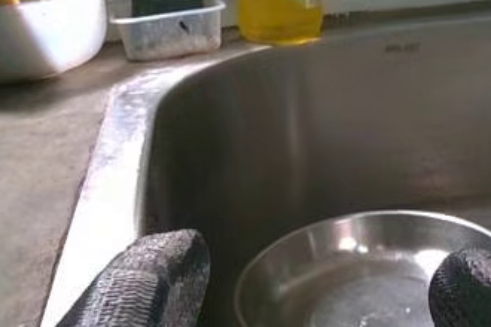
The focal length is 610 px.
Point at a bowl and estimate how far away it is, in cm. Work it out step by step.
Pixel: (48, 34)
Endpoints: (6, 6), (20, 80)
Apparent size = sqrt((20 - 6)^2 + (80 - 6)^2) = 75 px
Actual size ≈ 5.1 cm
Distance from the camera = focal length * actual size / apparent size = 610 * 5.1 / 75 = 41.5 cm
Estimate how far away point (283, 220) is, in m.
0.491
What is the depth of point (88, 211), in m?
0.231
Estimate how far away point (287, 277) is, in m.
0.449
